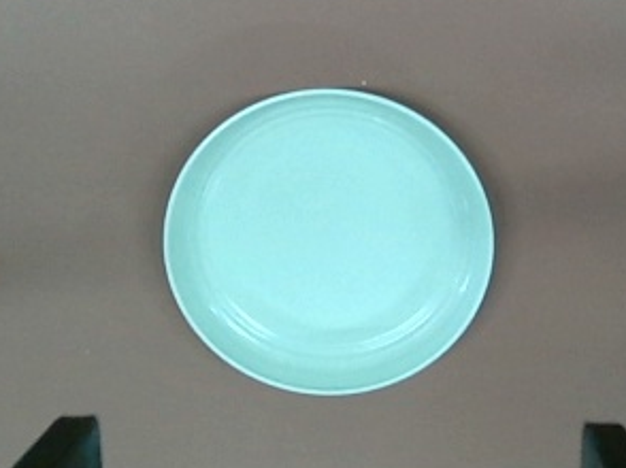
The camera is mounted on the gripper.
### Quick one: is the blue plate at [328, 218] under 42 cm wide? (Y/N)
Y.

